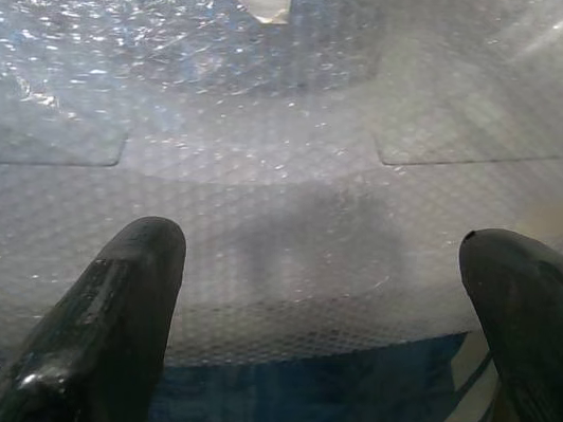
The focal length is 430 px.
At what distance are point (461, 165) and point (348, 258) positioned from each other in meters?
0.10

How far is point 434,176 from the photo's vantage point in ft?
0.88

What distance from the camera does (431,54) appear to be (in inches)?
8.96

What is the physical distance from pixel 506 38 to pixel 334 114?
0.10 m

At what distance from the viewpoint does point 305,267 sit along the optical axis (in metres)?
0.29

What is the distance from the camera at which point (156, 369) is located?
0.264 feet

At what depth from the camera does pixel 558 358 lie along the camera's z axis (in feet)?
0.22

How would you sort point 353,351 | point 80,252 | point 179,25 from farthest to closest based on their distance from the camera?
point 353,351, point 80,252, point 179,25

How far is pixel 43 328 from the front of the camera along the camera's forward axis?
0.06m

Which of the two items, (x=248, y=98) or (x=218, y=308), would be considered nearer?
(x=248, y=98)

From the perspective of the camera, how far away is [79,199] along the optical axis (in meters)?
0.24

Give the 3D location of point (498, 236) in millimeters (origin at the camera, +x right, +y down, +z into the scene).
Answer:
(46, 5, 91)

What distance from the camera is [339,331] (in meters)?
0.34

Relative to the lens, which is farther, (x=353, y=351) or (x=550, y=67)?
(x=353, y=351)

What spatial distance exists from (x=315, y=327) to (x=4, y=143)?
23.6cm

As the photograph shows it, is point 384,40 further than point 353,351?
No

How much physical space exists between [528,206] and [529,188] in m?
0.02

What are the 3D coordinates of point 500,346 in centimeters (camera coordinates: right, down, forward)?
(4.3, 2.7, 8.5)

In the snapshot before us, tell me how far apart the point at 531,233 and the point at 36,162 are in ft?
1.08

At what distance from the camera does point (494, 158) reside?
10.66 inches

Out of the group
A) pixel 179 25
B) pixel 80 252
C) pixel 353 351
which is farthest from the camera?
pixel 353 351

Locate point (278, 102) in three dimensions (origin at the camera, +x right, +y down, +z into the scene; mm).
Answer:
(-1, -56, 222)

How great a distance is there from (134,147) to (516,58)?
215 millimetres
